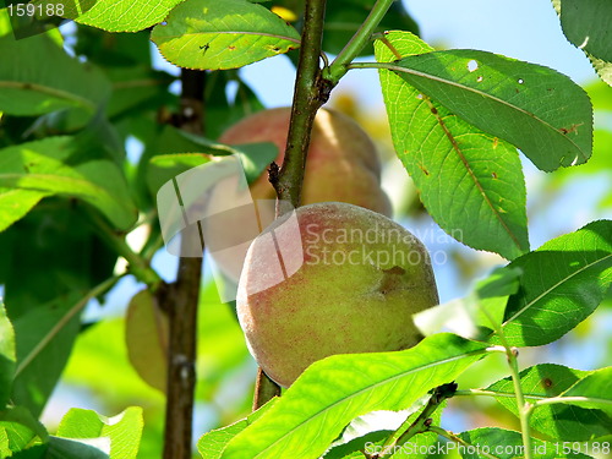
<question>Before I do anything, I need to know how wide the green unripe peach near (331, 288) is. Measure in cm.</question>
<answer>6.0 centimeters</answer>
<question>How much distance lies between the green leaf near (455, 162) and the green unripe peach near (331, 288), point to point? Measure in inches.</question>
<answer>3.4 inches</answer>
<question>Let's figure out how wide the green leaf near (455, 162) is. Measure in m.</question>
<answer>0.032 meters</answer>
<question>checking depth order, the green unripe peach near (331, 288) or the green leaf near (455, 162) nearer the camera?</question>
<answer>The green unripe peach</answer>
